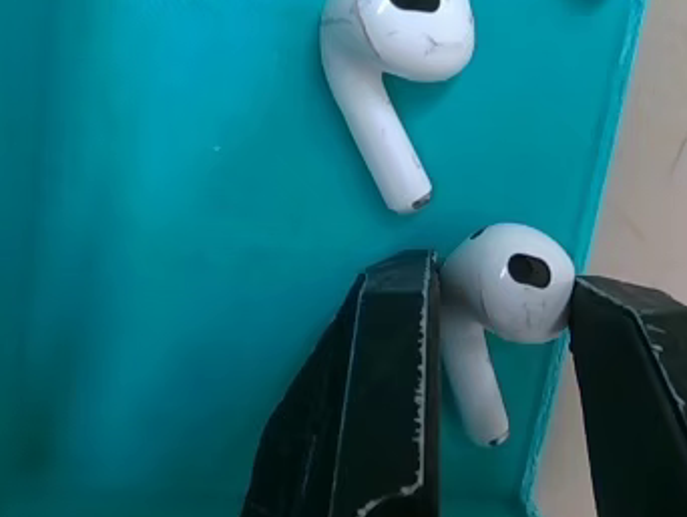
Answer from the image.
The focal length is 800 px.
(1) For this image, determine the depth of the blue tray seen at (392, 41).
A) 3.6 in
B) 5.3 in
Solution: A
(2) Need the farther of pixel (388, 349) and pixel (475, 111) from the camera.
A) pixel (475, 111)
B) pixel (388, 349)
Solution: A
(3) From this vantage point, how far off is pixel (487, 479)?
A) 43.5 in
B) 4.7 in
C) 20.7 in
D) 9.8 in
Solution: B
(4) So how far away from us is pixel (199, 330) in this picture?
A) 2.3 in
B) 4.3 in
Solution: B
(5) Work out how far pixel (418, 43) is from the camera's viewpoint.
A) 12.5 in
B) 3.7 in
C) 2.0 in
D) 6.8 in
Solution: B
